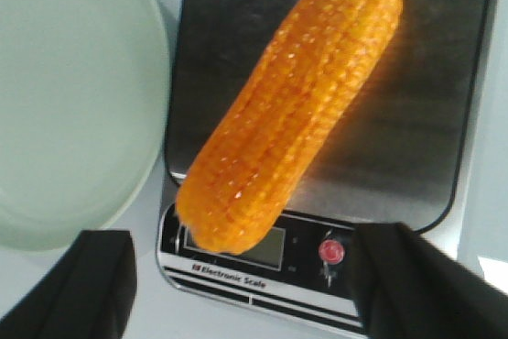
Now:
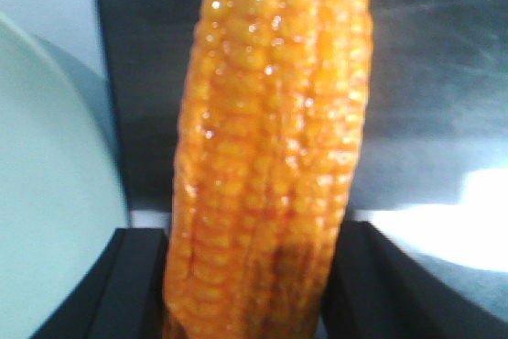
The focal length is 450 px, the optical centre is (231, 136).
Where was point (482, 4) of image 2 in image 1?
out of view
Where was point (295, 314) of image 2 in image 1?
moved
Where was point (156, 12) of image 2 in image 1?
out of view
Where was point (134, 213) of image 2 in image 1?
hidden
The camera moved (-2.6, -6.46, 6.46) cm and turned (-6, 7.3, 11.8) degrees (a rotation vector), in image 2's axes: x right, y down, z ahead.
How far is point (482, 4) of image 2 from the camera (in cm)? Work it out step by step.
Match in image 1: out of view, so can't triangulate
Estimated depth ≈ 12.7 cm
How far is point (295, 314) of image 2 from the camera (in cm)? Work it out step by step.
Match in image 1: it moved, so can't triangulate
Estimated depth ≈ 8.4 cm
